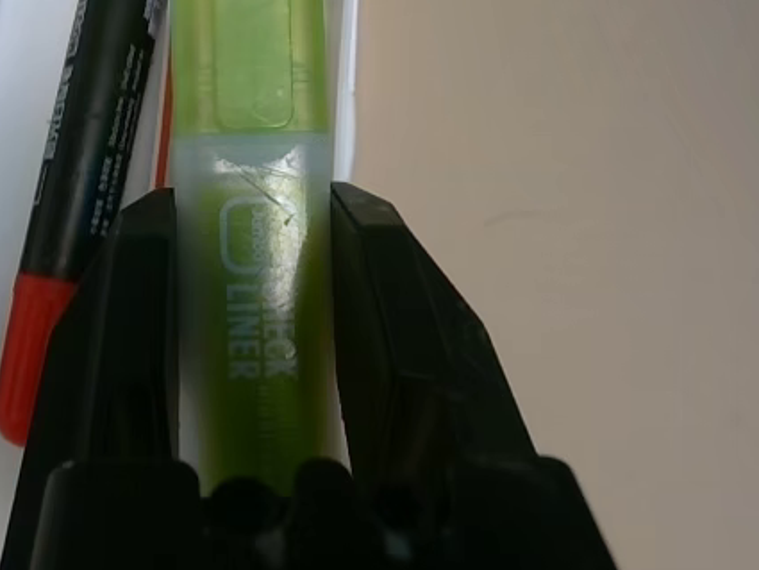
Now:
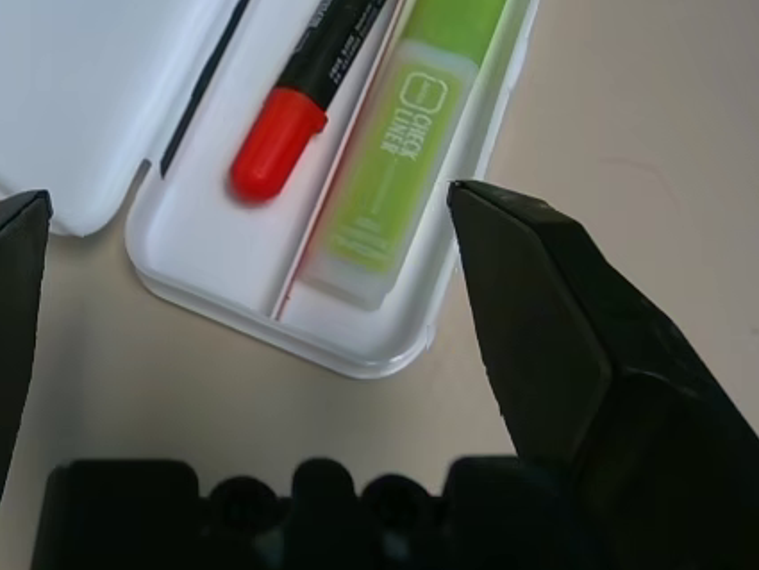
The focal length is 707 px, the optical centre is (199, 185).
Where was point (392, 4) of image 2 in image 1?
[156, 80]
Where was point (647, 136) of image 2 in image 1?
[535, 179]
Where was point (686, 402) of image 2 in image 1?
on the gripper
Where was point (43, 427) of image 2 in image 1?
out of view
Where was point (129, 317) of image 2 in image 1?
out of view
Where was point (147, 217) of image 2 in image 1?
out of view
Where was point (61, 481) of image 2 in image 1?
on the gripper
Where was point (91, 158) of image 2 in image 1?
out of view
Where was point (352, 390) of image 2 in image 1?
out of view
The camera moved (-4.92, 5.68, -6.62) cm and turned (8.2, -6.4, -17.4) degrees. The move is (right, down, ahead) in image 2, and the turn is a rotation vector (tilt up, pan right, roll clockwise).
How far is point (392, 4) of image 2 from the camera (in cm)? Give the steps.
Match in image 1: (156, 80)
Lens distortion: small
With the camera's turn undone = (156, 80) rotated by (-8.2, 6.4, 17.4) degrees = (252, 184)
Parallax in y = 184 − 4 = 180 px
Pixels from centre = 184 − 185 = -1 px
Depth = (focal length × move down − pixels from centre × move ahead) / parallax = (707 × 5.68 − (-1) × (-6.62)) / 180 = (4015.76 − 6.62) / 180 = 4009.14 / 180 = 22.3 cm
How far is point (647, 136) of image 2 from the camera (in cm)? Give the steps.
Match in image 1: (535, 179)
Lens distortion: small
With the camera's turn undone = (535, 179) rotated by (-8.2, 6.4, 17.4) degrees = (614, 405)
Parallax in y = 405 − 136 = 269 px
Pixels from centre = 405 − 185 = 220 px
Depth = (focal length × move down − pixels from centre × move ahead) / parallax = (707 × 5.68 − 220 × (-6.62)) / 269 = (4015.76 − (-1456.4)) / 269 = 5472.16 / 269 = 20.3 cm
